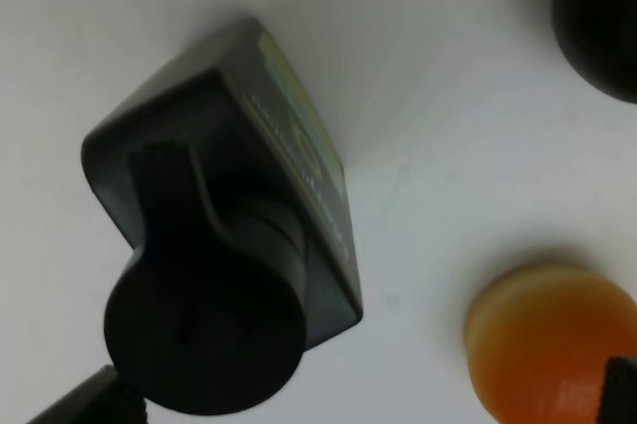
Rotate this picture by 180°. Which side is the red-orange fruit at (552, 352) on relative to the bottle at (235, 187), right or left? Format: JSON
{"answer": "left"}
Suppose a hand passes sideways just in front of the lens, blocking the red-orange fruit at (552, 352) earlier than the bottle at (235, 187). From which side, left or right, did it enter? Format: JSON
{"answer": "right"}
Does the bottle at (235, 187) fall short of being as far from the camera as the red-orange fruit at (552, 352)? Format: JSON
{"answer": "yes"}
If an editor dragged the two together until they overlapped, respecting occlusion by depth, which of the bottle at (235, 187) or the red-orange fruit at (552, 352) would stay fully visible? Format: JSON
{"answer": "the bottle"}
